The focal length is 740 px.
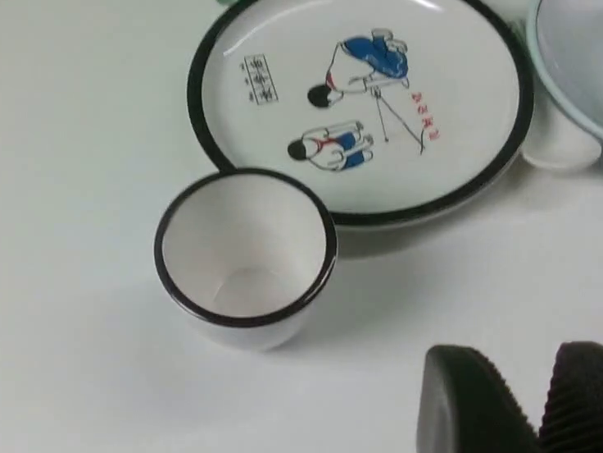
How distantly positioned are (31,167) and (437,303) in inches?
9.62

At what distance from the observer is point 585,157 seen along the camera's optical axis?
16.12 inches

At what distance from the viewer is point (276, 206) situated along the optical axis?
342mm

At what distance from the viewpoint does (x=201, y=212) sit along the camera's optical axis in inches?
13.12

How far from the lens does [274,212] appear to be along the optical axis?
0.34 meters

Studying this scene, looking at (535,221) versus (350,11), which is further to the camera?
(350,11)

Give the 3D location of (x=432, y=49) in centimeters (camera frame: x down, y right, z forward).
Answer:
(-10.7, 7.9, 45.6)

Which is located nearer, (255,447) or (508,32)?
(255,447)

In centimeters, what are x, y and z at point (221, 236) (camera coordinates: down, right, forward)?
(0.5, -3.8, 35.2)

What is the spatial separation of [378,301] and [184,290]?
11.2 cm

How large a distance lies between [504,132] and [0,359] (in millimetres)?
293

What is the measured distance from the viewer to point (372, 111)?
438 millimetres

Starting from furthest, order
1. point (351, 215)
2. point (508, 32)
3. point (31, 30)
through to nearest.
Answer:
point (31, 30), point (508, 32), point (351, 215)

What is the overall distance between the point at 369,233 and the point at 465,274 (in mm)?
53

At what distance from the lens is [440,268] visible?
1.298 ft

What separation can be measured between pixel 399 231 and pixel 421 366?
2.94 inches

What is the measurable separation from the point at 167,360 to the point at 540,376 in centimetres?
18.0

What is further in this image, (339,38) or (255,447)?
(339,38)

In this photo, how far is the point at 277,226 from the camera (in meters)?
0.35

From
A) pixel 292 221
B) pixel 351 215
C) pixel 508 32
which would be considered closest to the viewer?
pixel 292 221

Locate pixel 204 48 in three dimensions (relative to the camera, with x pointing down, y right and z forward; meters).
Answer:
(-0.107, -0.059, 0.442)

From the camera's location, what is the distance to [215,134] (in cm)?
42.7

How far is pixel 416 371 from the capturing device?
1.210ft
